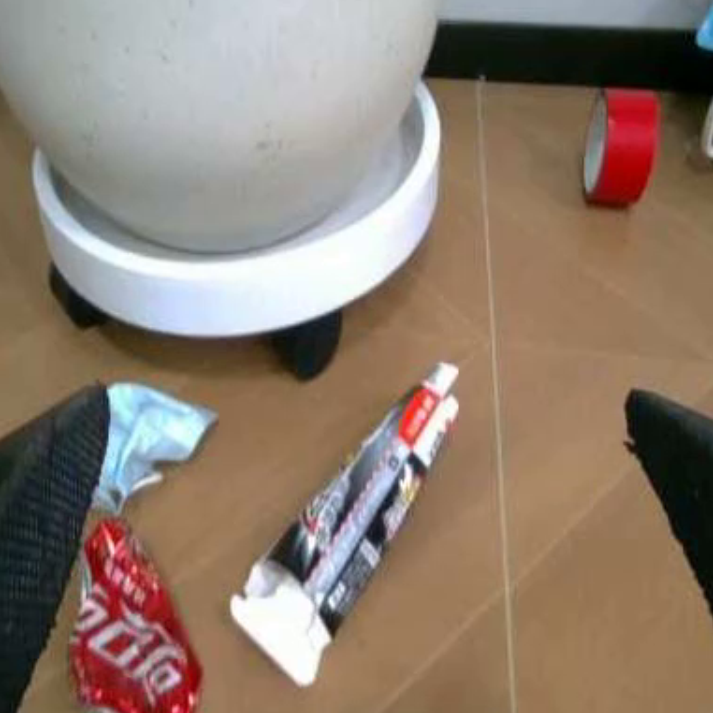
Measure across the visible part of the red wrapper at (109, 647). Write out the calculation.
True size ~ 7.2 cm
Opposite edges: (69, 665), (181, 616)
Size in pixels = sqrt((181 - 69)**2 + (665 - 616)**2) = 122 px
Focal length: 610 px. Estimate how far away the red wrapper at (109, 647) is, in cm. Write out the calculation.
Distance from the camera = focal length * true size / size in pixels = 610 * 7.2 / 122 = 36.0 cm
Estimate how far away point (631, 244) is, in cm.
65.6
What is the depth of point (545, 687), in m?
0.399
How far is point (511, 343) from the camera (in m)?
0.576
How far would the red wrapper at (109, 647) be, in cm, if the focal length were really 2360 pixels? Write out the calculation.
Distance from the camera = focal length * true size / size in pixels = 2360 * 7.2 / 122 = 139.3 cm
